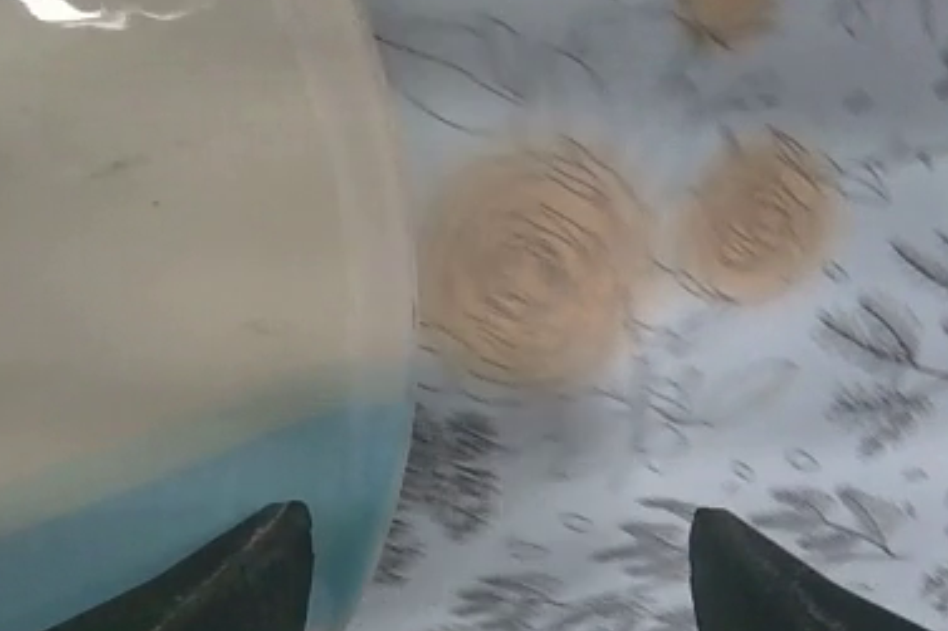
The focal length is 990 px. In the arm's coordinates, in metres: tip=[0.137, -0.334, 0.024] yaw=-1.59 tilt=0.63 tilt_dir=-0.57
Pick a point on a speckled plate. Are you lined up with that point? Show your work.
Speckled plate: at (66, 250)
Where the gripper would land if lowered vertically: (455, 482)
Error right in the image ≈ -0.055 m
Error up in the image ≈ 0.043 m
Image right, in the arm's axes = (cos(yaw), sin(yaw)) = (cos(-1.59), sin(-1.59)) = (-0.019, -1.000)
Image up, in the arm's axes = (-sin(yaw), cos(yaw)) = (1.000, -0.019)
Move = error right × image right + error up × image up = -0.055 × (-0.019, -1.000) + 0.043 × (1.000, -0.019) = (0.044, 0.054) m
New position = tip + move = (0.137, -0.334) + (0.044, 0.054) = (0.181, -0.280) m
Distance to move = √(0.044² + 0.054²) = 0.070 m
Lined up (within 0.02 m)? 0.070 ≥ 0.02, so no
